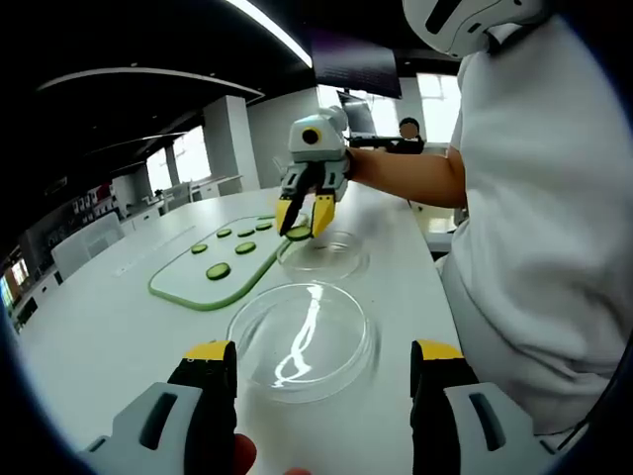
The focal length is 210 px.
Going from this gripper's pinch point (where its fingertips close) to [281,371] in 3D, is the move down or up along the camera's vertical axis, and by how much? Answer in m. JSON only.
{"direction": "down", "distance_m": 0.039}

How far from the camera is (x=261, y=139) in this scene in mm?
4585

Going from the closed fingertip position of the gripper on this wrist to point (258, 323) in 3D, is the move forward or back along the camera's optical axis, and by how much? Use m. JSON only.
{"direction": "forward", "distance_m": 0.043}

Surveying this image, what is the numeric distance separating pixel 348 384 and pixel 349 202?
413 millimetres

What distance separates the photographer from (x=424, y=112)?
3529 millimetres

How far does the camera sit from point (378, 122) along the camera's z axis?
12.799ft

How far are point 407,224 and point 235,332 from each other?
289 mm

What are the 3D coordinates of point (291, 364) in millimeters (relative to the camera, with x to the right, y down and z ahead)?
(-23, 86, 126)

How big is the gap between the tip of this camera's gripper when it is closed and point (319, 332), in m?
0.034

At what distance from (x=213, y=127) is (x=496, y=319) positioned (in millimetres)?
5127

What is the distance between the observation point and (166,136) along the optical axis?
4.280m

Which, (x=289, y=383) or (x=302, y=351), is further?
(x=302, y=351)

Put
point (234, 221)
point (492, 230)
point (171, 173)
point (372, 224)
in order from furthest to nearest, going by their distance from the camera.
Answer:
point (171, 173), point (234, 221), point (372, 224), point (492, 230)

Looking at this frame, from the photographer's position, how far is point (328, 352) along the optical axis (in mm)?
133

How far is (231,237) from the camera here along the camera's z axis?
14.34 inches

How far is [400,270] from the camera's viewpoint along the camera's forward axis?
0.689ft

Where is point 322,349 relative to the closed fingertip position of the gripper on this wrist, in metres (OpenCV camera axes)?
(0.002, 0.028, 0.012)

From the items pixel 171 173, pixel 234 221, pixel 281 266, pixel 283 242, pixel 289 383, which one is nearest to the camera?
pixel 289 383

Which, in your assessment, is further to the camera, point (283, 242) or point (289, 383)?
point (283, 242)

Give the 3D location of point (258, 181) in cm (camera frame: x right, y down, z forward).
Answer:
(-150.9, -137.5, 455.6)

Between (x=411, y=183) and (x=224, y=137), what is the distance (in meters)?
4.585

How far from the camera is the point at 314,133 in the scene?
0.253 m

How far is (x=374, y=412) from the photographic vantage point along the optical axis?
0.086 metres

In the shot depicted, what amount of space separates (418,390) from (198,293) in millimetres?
233

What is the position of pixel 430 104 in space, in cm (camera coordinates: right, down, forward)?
(232.6, -297.0, 340.2)

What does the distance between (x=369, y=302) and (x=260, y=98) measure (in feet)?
18.454

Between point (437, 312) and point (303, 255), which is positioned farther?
point (303, 255)
